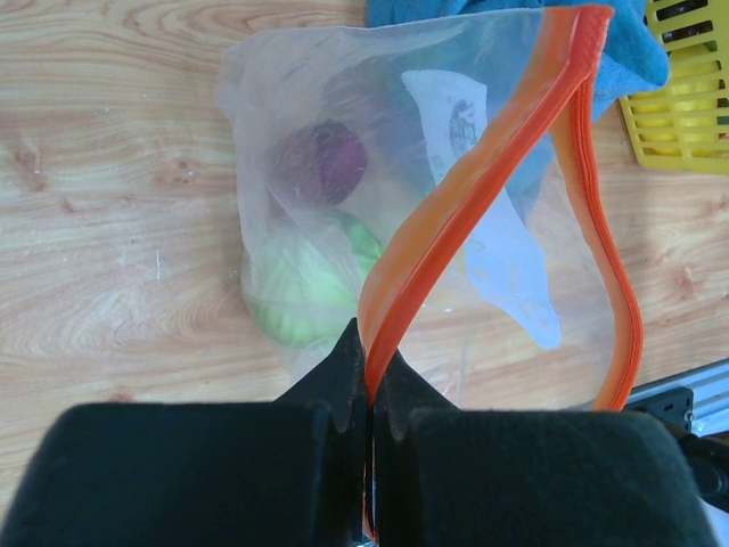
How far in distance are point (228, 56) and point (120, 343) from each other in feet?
0.718

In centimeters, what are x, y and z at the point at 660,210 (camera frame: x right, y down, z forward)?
(32.0, -7.4, 48.8)

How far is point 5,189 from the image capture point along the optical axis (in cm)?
27.9

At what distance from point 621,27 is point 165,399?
39.8 cm

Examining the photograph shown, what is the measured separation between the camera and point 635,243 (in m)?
0.483

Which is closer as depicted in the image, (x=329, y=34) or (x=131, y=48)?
(x=131, y=48)

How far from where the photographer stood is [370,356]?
0.106 meters

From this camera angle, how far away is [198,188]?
1.047 ft

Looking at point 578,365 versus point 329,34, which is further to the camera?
point 578,365

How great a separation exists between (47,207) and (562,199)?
1.394 ft

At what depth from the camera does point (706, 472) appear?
0.407 meters

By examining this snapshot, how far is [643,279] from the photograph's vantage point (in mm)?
497

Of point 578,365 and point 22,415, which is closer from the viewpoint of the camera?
point 22,415

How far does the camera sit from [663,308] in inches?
20.38

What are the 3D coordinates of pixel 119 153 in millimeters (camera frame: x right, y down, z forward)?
(-171, -84, 297)

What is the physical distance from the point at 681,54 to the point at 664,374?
0.369m

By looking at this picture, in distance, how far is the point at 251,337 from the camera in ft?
1.152
